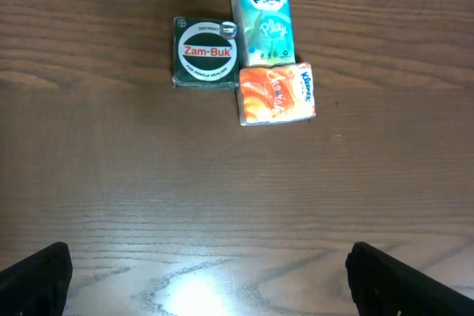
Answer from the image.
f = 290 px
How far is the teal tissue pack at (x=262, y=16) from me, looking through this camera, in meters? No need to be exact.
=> 0.27 m
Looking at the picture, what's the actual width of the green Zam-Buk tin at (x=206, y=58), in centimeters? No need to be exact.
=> 6 cm
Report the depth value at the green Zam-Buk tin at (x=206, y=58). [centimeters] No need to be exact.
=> 27 cm
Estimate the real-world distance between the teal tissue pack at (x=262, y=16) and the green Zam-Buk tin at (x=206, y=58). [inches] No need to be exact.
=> 3 in
